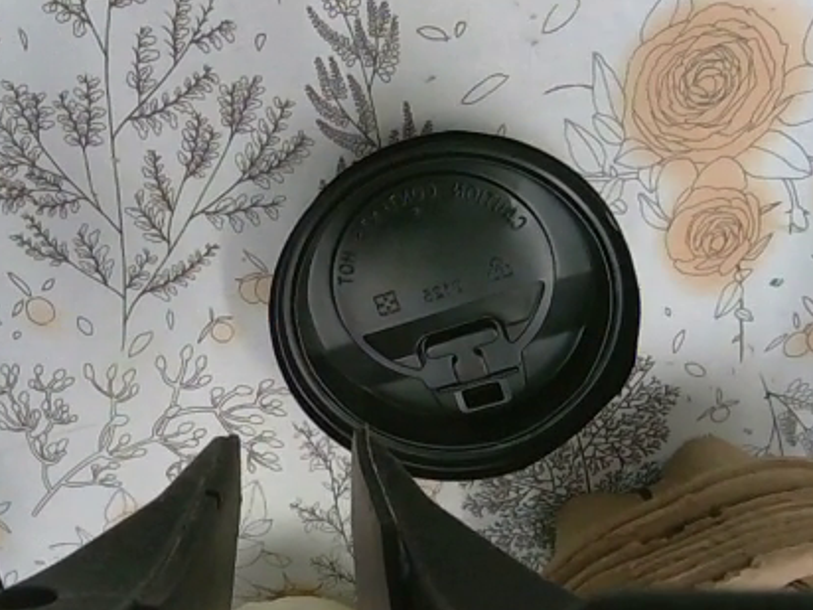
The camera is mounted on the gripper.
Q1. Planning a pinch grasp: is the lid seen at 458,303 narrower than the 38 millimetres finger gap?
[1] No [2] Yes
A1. [1] No

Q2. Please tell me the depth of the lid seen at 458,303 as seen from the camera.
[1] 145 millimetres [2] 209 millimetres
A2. [2] 209 millimetres

